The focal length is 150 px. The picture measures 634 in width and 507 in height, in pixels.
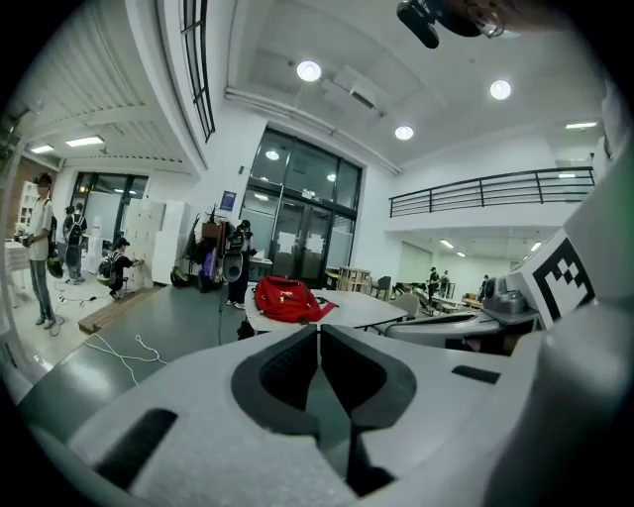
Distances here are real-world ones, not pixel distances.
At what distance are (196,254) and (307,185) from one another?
331.0cm

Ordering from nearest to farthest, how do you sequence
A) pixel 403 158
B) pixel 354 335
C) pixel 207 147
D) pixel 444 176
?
1. pixel 354 335
2. pixel 207 147
3. pixel 444 176
4. pixel 403 158

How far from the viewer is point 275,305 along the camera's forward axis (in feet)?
2.376

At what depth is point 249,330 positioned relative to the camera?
0.598 m

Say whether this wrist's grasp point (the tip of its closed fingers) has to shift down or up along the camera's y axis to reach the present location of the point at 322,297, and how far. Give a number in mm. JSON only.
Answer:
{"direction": "down", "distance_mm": 284}

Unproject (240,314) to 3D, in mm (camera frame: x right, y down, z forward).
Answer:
(-1130, 917, 2010)

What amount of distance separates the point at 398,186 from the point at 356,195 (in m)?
1.762

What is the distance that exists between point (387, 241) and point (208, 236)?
5350 millimetres

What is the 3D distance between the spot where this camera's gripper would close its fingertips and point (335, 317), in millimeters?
752

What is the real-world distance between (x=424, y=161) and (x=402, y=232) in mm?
2588

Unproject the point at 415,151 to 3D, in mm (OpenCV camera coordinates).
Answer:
(3290, -3385, 3814)

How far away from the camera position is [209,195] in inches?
107.93

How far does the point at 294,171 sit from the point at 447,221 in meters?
4.411

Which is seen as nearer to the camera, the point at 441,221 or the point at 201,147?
the point at 201,147

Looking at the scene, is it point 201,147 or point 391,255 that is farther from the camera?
point 391,255

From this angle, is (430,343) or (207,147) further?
(207,147)

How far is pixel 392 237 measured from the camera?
5.224 m

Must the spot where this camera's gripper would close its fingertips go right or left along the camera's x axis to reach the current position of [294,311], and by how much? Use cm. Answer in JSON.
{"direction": "left", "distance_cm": 11.5}

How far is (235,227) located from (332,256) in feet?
9.358

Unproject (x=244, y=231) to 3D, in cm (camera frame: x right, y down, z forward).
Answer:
(-112.3, -34.8, 220.4)

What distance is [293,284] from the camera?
0.924 meters

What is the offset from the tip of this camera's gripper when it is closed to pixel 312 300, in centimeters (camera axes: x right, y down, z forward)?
(-2.7, 22.9, 75.8)

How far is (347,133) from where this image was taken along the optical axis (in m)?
3.821

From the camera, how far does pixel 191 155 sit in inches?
73.81

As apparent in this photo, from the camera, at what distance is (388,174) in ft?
16.526

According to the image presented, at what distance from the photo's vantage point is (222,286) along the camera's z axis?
293.7 cm

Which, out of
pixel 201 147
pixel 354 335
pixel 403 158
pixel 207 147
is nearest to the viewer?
pixel 354 335
